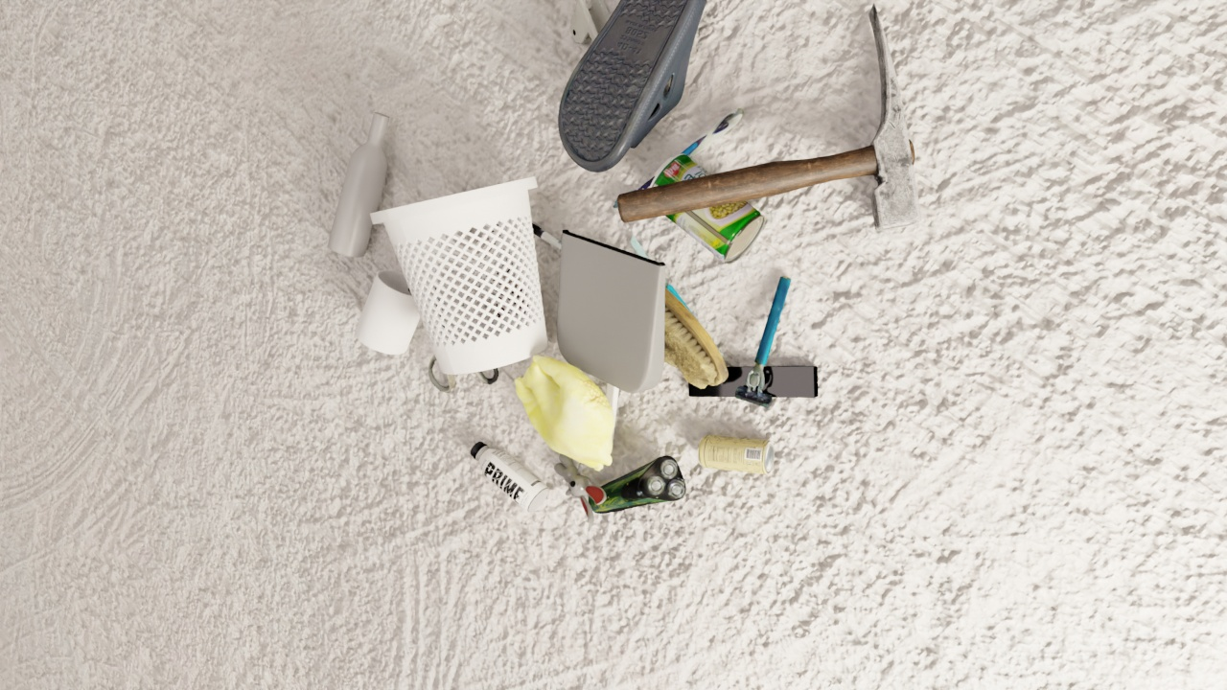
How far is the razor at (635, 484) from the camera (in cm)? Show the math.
Edges: (589, 508), (681, 474)
True span parallel to the image plane ≈ 11.8 cm
Apparent span = √((681 − 589)² + (508 − 474)²) = 98 px
Focal length ≈ 880 px
Depth = focal length × true span / apparent span = 880 × 11.8 / 98 = 106.0 cm
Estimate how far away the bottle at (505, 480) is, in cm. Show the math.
Edges: (473, 445), (544, 505)
True span parallel to the image plane ≈ 12.2 cm
Apparent span = √((544 − 473)² + (505 − 445)²) = 93 px
Depth = focal length × true span / apparent span = 880 × 12.2 / 93 = 115.4 cm
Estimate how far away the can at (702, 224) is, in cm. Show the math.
Edges: (659, 172), (751, 244)
True span parallel to the image plane ≈ 12.9 cm
Apparent span = √((751 − 659)² + (244 − 172)²) = 117 px
Depth = focal length × true span / apparent span = 880 × 12.9 / 117 = 97.0 cm
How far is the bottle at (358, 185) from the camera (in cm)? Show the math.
Edges: (382, 113), (346, 257)
True span parallel to the image plane ≈ 20.3 cm
Apparent span = √((382 − 346)² + (257 − 113)²) = 148 px
Depth = focal length × true span / apparent span = 880 × 20.3 / 148 = 120.7 cm
